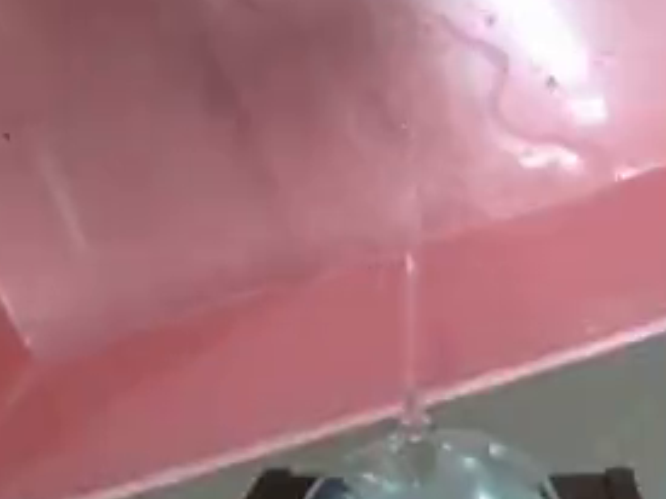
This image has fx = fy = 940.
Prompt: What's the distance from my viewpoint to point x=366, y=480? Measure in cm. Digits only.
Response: 13.9

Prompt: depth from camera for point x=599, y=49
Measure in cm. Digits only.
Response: 33.2

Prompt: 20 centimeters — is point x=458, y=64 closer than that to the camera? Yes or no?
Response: no

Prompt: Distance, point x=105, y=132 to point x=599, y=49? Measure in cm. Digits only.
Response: 18.2

